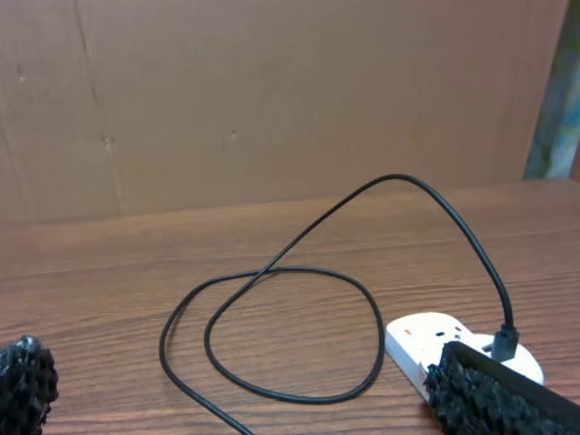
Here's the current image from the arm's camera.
Taking depth into account, what's the distance between the spot at pixel (231, 82) and the spot at pixel (354, 56)? Answer in meters.
0.181 meters or so.

does the spot at pixel (354, 56) sit further than 0.4 meters away from the lens
Yes.

Is the spot at pixel (349, 251) more in the foreground than the spot at pixel (328, 93)?
Yes.

I need to know which of the spot at pixel (88, 360) and the spot at pixel (231, 82) is farther from the camera.
Probably the spot at pixel (231, 82).

